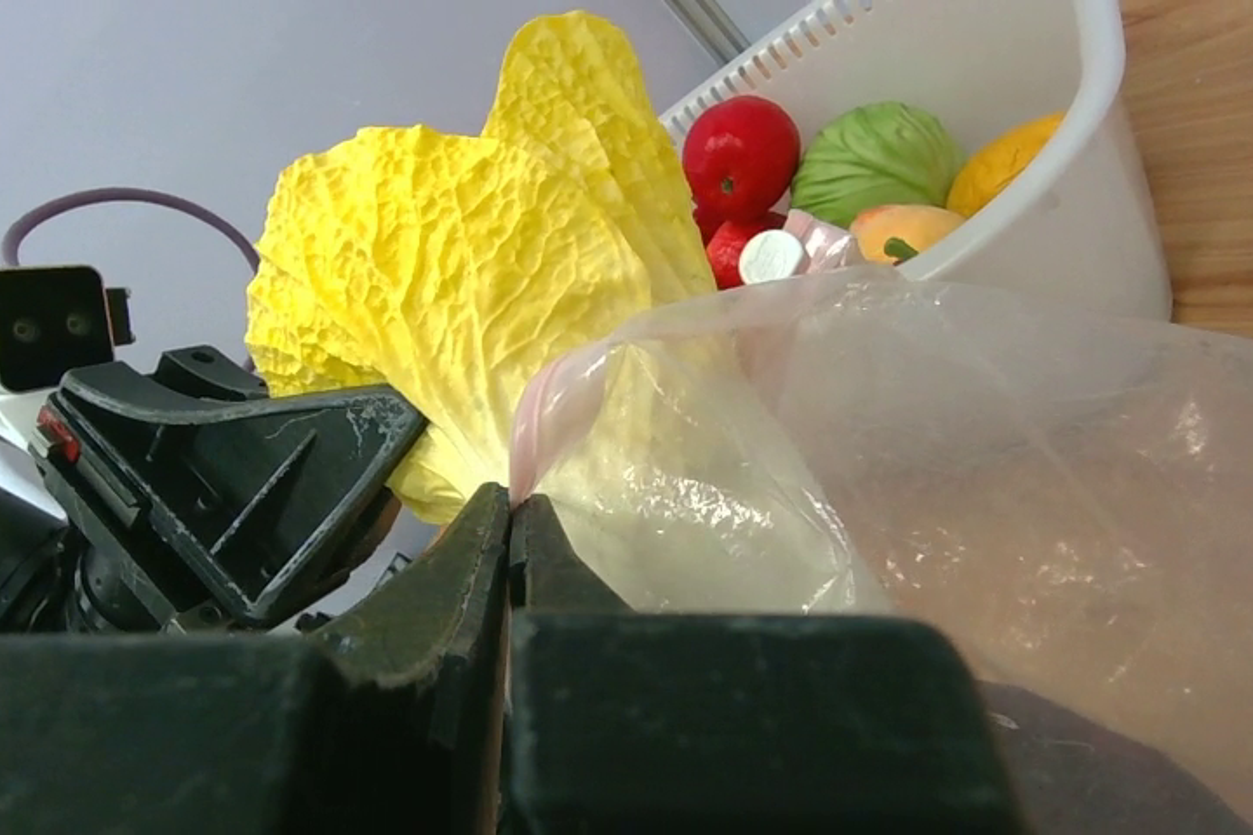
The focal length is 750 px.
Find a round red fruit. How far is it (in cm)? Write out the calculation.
Position in the image: (743, 143)
Edge pixels: (689, 130), (790, 181)
Apparent size = √((790 - 689)² + (181 - 130)²) = 113 px
True size ≈ 7.4 cm
Depth = focal length × true size / apparent size = 750 × 7.4 / 113 = 49.1 cm
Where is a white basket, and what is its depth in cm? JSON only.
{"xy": [994, 61], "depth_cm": 41.7}
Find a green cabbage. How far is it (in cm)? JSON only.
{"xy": [881, 160], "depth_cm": 43.1}
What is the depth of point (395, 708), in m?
0.04
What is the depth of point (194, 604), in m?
0.22
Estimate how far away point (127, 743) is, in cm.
3.1
